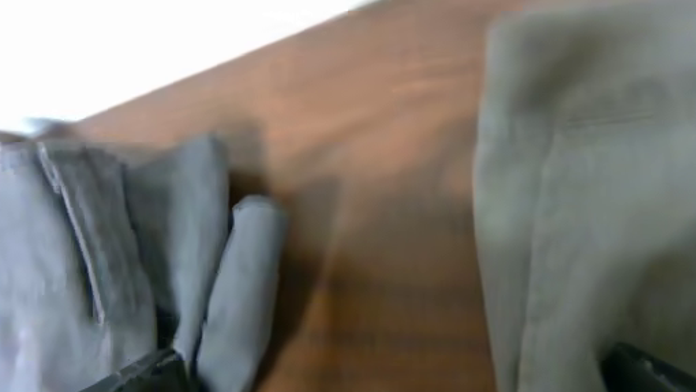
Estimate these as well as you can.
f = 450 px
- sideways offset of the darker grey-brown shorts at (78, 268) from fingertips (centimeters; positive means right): -8
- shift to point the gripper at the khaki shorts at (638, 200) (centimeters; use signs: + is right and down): [+7, -2]
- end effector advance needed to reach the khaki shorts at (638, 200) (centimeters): 4
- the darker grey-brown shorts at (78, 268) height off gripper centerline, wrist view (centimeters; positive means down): -1
